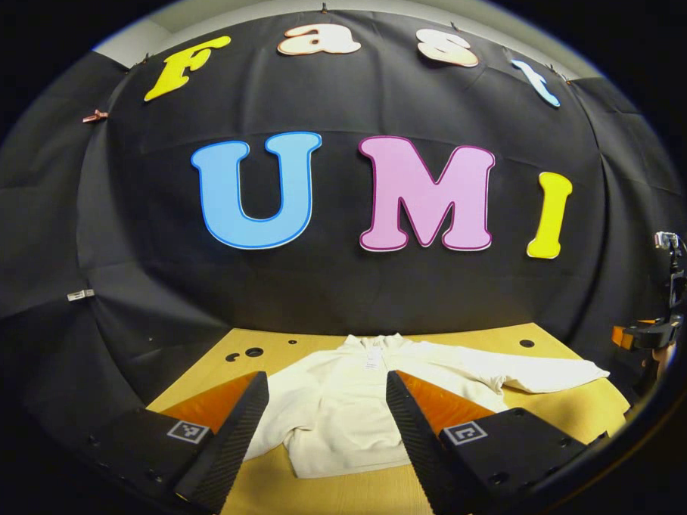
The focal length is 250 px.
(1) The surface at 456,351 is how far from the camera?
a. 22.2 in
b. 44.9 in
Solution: a
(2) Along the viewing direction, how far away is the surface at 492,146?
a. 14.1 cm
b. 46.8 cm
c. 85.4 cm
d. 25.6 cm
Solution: b
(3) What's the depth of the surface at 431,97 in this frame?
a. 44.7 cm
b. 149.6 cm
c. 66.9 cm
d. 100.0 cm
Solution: a
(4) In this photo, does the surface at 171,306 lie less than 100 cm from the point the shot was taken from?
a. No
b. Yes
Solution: b
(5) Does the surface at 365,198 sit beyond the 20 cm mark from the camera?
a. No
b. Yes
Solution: b
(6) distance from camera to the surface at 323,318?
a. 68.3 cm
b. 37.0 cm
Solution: a
